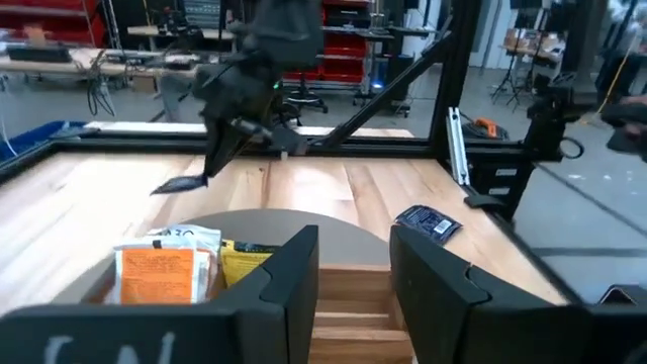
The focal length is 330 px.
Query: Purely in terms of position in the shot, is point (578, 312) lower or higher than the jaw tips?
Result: lower
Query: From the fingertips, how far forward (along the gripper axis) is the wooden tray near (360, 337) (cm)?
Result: about 8.6 centimetres
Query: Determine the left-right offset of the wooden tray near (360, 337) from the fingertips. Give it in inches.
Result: right by 0.6 inches
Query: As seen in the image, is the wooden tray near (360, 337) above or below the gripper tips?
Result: below
